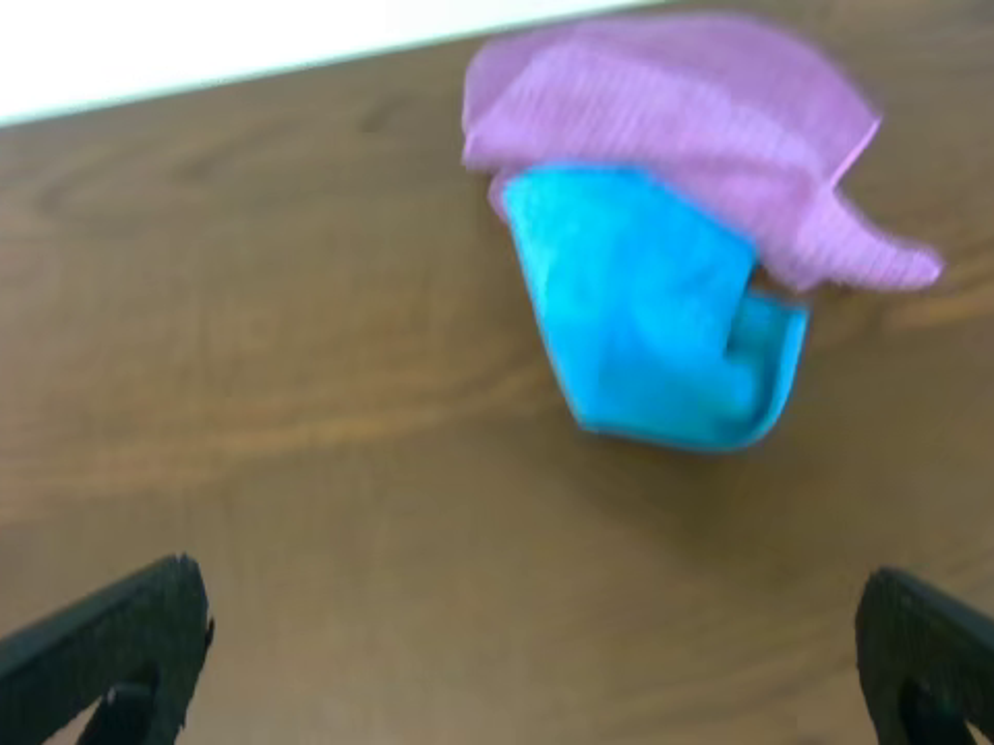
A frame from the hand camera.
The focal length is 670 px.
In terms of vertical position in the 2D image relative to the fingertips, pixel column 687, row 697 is further down.
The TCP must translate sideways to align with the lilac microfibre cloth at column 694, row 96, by 0.09 m right.
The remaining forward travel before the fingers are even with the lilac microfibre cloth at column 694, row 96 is 0.33 m.
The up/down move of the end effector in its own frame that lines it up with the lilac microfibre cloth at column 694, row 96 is 0.05 m up.
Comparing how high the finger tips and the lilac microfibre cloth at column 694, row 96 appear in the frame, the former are lower.
